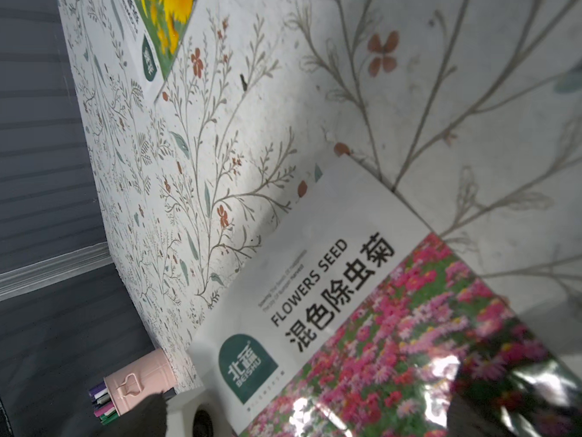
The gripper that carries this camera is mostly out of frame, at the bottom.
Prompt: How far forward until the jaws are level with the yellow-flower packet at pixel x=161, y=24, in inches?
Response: 6.5

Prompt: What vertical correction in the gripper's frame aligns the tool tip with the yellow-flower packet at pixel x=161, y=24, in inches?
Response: up 4.8

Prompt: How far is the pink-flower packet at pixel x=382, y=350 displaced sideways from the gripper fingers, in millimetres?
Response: right 26

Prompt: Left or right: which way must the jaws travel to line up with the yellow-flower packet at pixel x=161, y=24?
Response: left

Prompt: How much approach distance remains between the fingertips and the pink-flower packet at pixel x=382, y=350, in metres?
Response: 0.022

